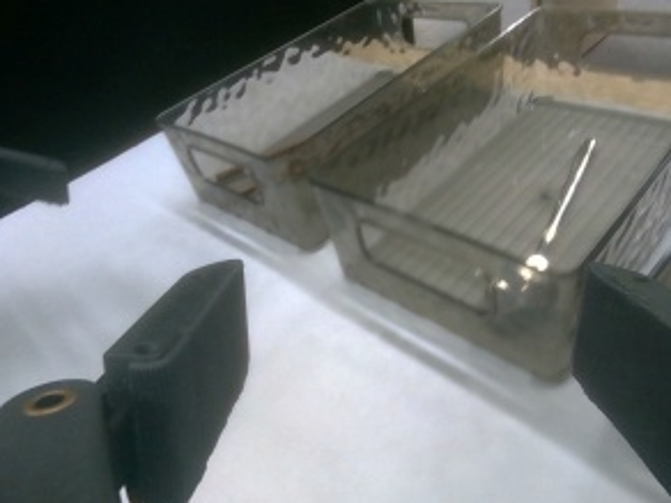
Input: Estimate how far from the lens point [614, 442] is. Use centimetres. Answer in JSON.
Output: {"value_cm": 20.6}
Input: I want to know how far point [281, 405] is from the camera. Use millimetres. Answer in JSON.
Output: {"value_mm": 263}
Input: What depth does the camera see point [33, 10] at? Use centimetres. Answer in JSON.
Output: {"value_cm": 59.6}
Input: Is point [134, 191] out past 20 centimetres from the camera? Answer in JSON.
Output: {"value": true}
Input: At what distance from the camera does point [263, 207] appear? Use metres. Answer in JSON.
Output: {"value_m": 0.352}
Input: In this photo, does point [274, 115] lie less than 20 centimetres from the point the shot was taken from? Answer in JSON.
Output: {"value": false}
